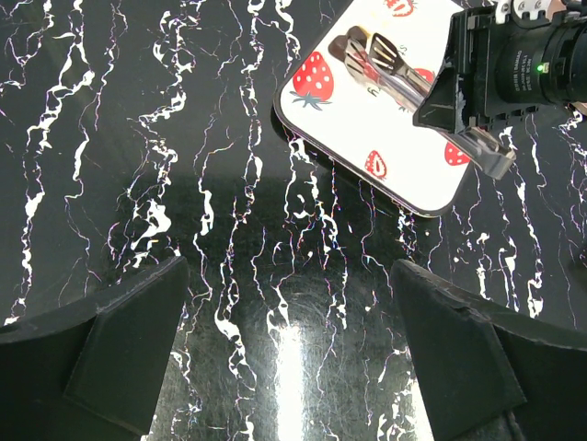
Operator: From the camera, how far is the candies at <358, 35>? Give it in centimetres.
Robot: 50.3 centimetres
Operator: Could you estimate how far the spot at pixel <456, 307> is from the camera? Give it in centimetres.
Robot: 9.5 centimetres
Operator: What's the distance to the spot at pixel <189, 266> from the camera position? Give it in centimetres.
Robot: 38.5 centimetres
Operator: Can you tell me which is farther away, the spot at pixel <227, 58> or the spot at pixel <570, 91>?
Robot: The spot at pixel <227, 58>
Operator: Does the spot at pixel <334, 98> sit beyond the 20 centimetres mark from the camera? Return a boolean.
Robot: True
Operator: How far does the camera sit from the spot at pixel <567, 46>? Give it in centimetres.
Robot: 24.9 centimetres
Operator: What's the length of the vector from the spot at pixel <227, 58> to the candies at <358, 35>? Give it in centimetres.
Robot: 18.7 centimetres
